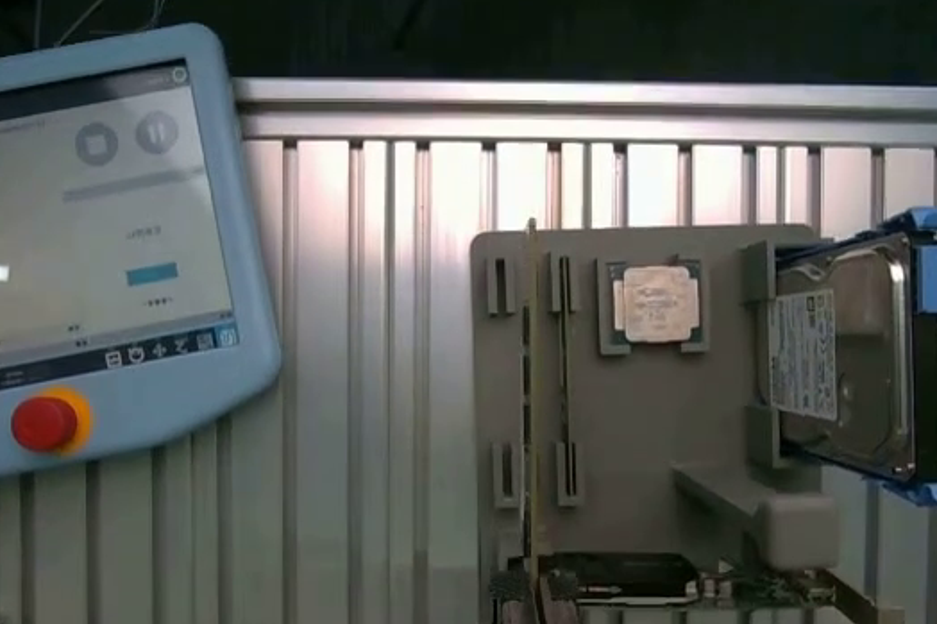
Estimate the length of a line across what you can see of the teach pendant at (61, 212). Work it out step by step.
Physical span ≈ 22.7 cm
Edges: (33, 51), (105, 454)
Span in the image = sqrt((105 - 33)^2 + (454 - 51)^2) = 409 px
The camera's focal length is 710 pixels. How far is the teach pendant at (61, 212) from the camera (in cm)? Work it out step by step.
Depth = focal length * physical span / span in the image = 710 * 22.7 / 409 = 39.4 cm
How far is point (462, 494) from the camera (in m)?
0.42
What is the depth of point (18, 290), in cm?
38.9
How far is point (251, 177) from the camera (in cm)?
42.1
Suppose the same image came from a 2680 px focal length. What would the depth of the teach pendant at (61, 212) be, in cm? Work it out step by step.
Depth = focal length * physical span / span in the image = 2680 * 22.7 / 409 = 148.7 cm
